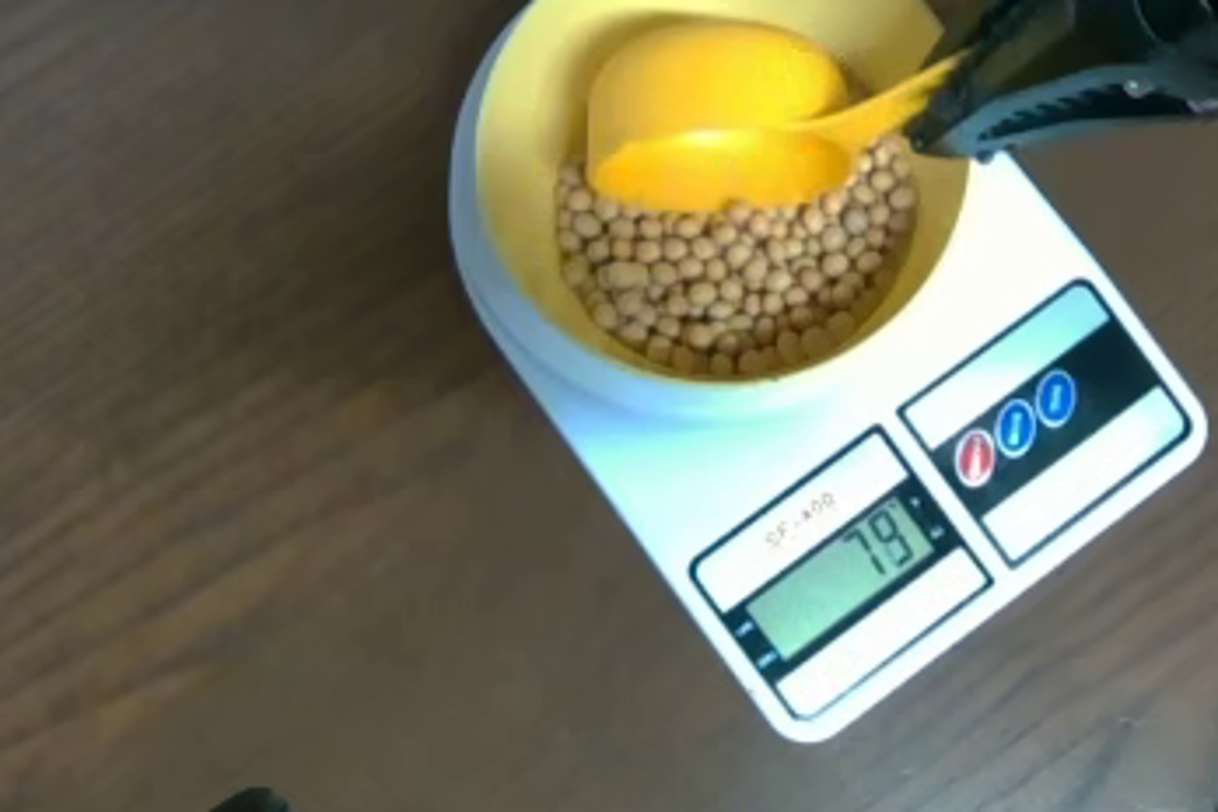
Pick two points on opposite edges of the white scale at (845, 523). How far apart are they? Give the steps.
Real span ~ 15.0 cm
Edge pixels: (633, 530), (1064, 224)
Span in the image = sqrt((1064 - 633)**2 + (530 - 224)**2) = 529 px
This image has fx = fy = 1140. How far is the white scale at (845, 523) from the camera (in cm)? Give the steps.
Depth = focal length * real span / span in the image = 1140 * 15.0 / 529 = 32.3 cm
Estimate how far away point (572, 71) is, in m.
0.29
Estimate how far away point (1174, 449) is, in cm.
32.3
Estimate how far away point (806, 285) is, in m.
0.30
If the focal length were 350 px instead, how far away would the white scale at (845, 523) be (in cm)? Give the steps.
Depth = focal length * real span / span in the image = 350 * 15.0 / 529 = 9.9 cm
